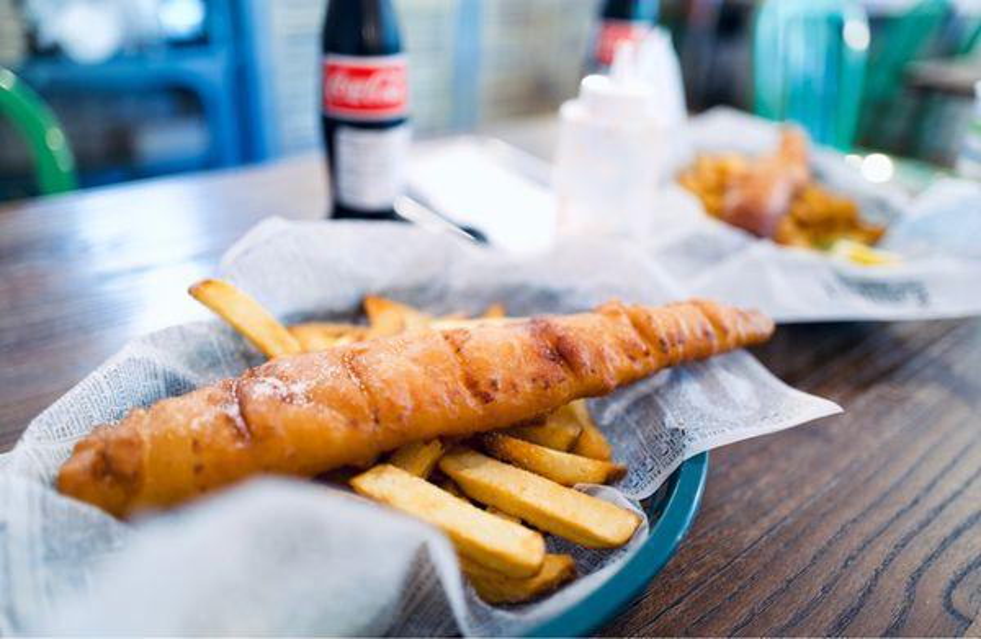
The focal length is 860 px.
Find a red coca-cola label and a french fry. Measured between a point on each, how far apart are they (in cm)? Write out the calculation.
Red coca-cola label: at (365, 87), depth ≈ 50.2 cm
French fry: at (540, 500), depth ≈ 30.7 cm
Difference in the image plane ≈ 22.1 cm
Depth difference = 50.2 - 30.7 = 19.5 cm
Distance = sqrt(difference in the image plane^2 + depth difference^2) = sqrt(22.1^2 + 19.5^2) = 29.5 cm
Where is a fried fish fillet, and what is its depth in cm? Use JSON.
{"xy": [386, 399], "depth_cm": 31.3}
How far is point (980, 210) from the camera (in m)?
0.523
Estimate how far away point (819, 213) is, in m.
0.578
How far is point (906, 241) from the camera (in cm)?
54.7
